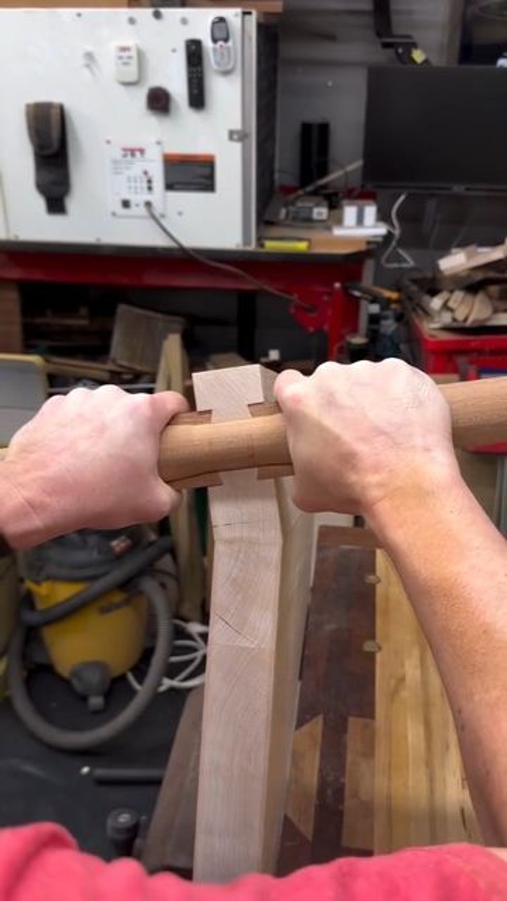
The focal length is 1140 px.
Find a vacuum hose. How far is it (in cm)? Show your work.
Pixel: (71, 606)
Opposite edges: (40, 738), (169, 541)
Apparent size = √((169 - 40)² + (738 - 541)²) = 235 px
True size ≈ 62.2 cm
Depth = focal length × true size / apparent size = 1140 × 62.2 / 235 = 301.7 cm
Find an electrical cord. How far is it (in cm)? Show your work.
Pixel: (220, 265)
Opposite edges: (145, 209), (311, 309)
Apparent size = √((311 - 145)² + (309 - 209)²) = 194 px
True size ≈ 52.5 cm
Depth = focal length × true size / apparent size = 1140 × 52.5 / 194 = 308.5 cm
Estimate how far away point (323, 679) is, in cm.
202.8
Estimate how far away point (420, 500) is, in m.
1.396
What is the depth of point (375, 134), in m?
3.346
